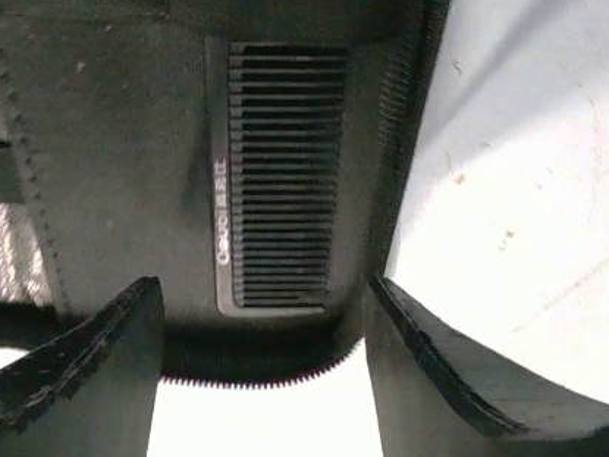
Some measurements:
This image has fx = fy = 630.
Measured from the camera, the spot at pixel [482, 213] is 7 inches away.
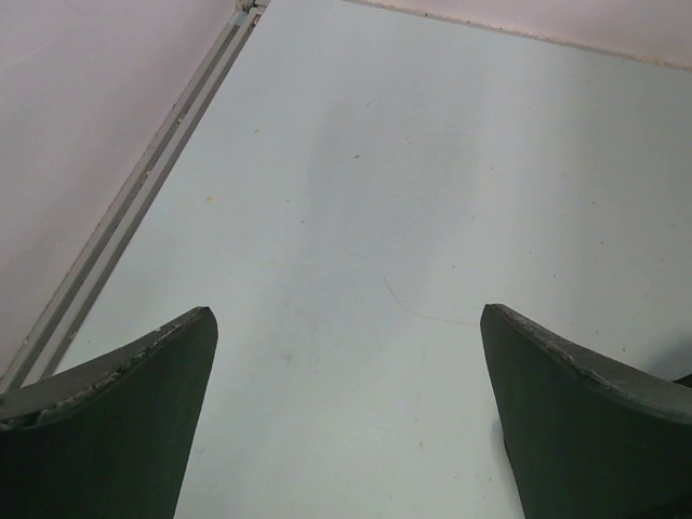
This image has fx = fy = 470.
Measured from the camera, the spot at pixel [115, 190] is 19 inches away.
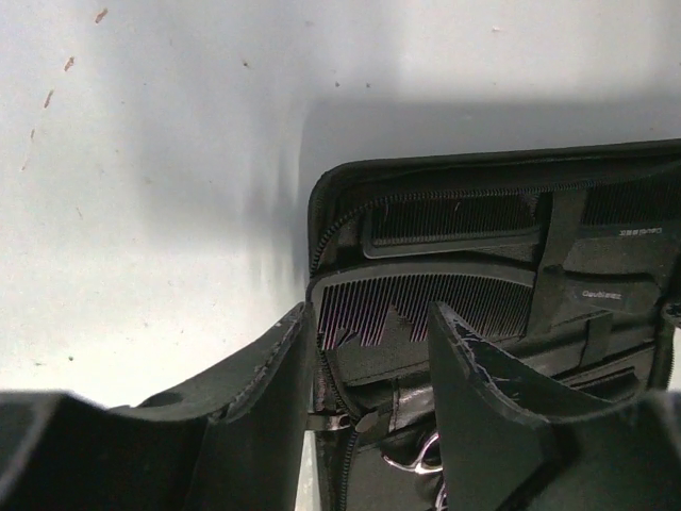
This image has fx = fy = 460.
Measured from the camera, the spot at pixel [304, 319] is 5 inches away.
